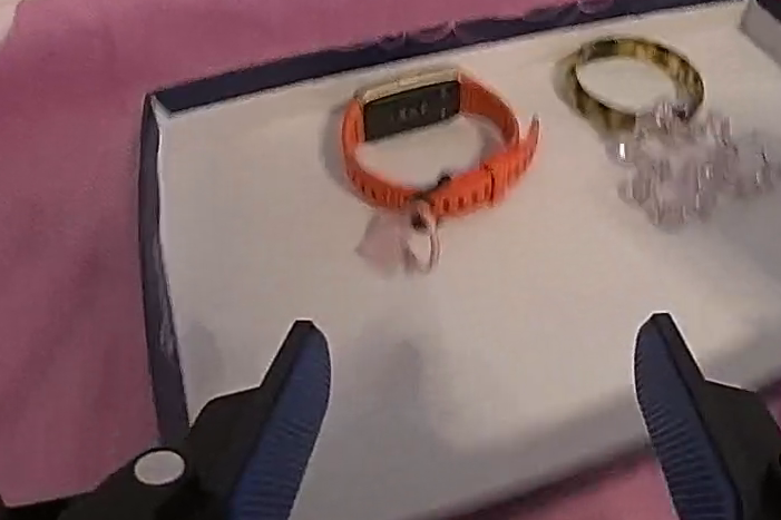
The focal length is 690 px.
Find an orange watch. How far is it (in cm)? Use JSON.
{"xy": [420, 100], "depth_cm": 26.3}
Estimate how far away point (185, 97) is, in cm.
25.0
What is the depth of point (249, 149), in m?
0.26
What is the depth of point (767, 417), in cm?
8.6
